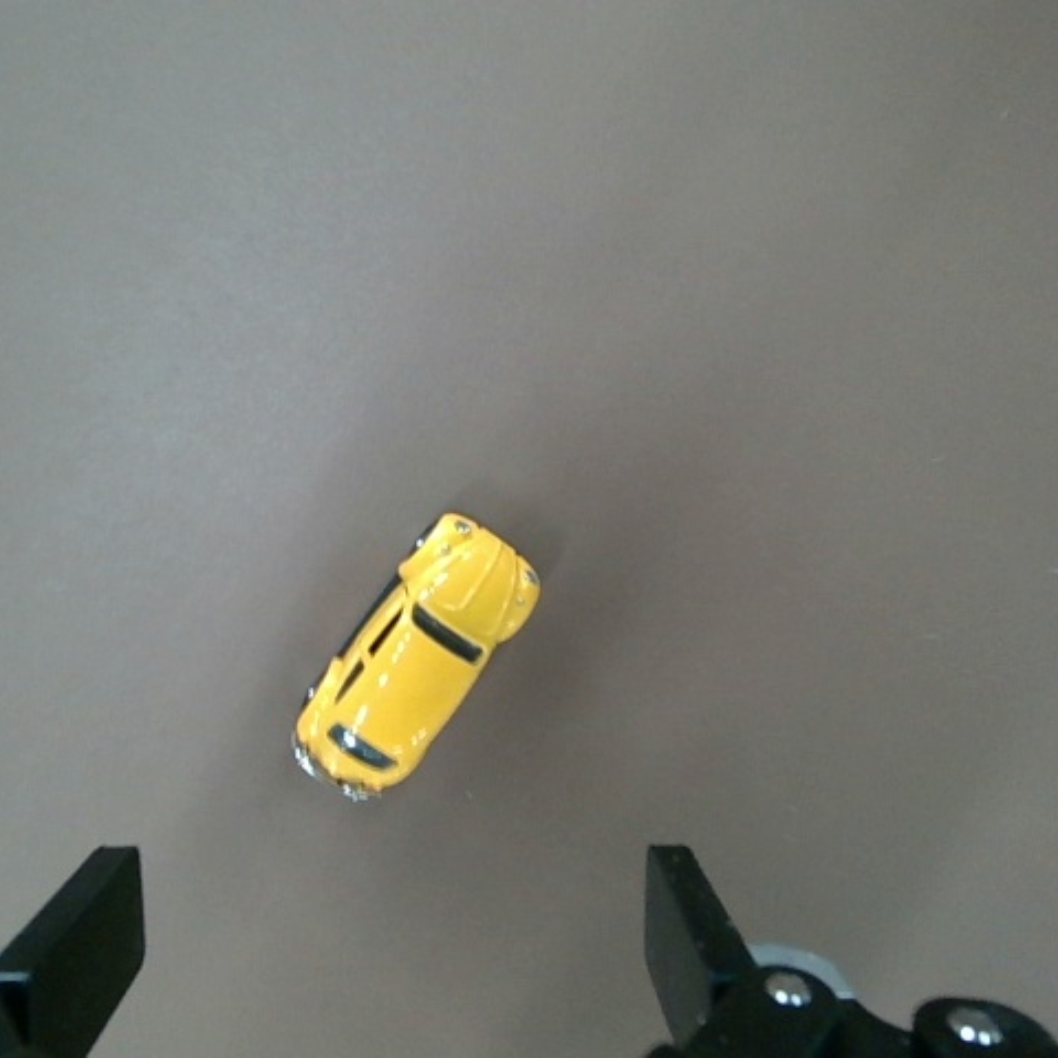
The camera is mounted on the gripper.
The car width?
45 mm

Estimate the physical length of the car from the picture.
108 mm

